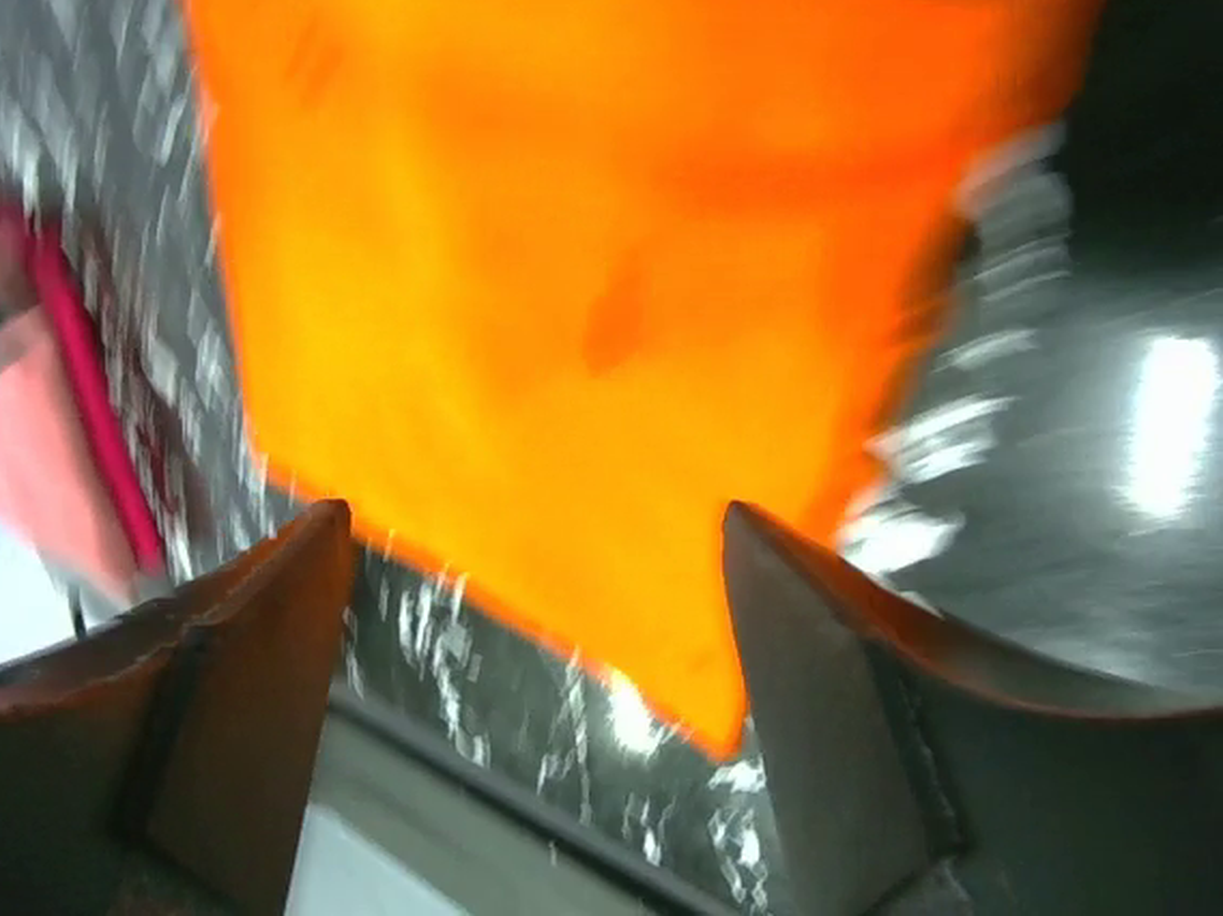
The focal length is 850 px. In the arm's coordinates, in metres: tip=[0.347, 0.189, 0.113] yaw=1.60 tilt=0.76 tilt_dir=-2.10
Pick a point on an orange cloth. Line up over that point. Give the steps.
Orange cloth: at (585, 168)
Going straight down, the gripper lands at: (730, 375)
Offset right in the image ≈ -0.043 m
Offset up in the image ≈ 0.042 m
Image right, in the arm's axes = (cos(yaw), sin(yaw)) = (cos(1.60), sin(1.60)) = (-0.029, 1.000)
Image up, in the arm's axes = (-sin(yaw), cos(yaw)) = (-1.000, -0.029)
Move = offset right * image right + offset up * image up = -0.043 * (-0.029, 1.000) + 0.042 * (-1.000, -0.029) = (-0.041, -0.044) m
Goal = tip + move = (0.347, 0.189) + (-0.041, -0.044) = (0.306, 0.145) m
Distance to move = sqrt((-0.041)^2 + (-0.044)^2) = 0.060 m
Lined up already (within 0.02 m)? 0.060 >= 0.02, so no
